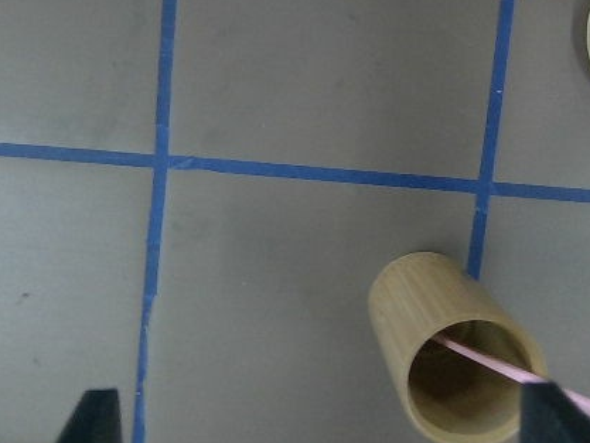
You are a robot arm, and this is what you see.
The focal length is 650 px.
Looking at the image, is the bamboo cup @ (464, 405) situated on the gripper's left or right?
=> right
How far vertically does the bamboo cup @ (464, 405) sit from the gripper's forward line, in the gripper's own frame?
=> 116 mm down
